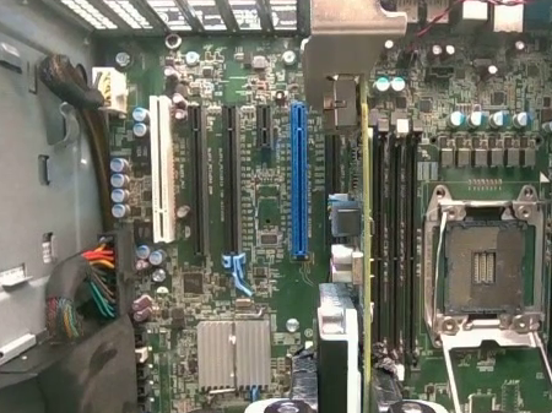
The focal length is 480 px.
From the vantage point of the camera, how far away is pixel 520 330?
0.286 m

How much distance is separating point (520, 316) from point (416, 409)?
0.220 meters

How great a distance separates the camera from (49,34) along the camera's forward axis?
9.93 inches

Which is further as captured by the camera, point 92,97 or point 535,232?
point 535,232

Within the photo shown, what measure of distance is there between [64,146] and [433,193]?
21.1 centimetres

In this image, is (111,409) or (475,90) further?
(475,90)

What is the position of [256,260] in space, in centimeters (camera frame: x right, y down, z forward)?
(-1.1, 3.4, 30.1)

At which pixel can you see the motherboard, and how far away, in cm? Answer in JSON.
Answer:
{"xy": [259, 232], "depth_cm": 30.0}

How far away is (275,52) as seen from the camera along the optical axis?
29.5 cm

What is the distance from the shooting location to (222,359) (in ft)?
0.981

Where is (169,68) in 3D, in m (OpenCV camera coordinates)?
(-0.062, -0.081, 0.292)

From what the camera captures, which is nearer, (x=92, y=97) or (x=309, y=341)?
(x=92, y=97)

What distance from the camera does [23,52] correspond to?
230 mm

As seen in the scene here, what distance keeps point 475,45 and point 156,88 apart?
0.195 m

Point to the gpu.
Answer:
(364,232)

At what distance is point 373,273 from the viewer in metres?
0.292

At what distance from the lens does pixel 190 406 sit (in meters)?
0.307

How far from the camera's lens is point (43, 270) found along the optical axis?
241 mm

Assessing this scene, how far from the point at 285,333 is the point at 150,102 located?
0.164m
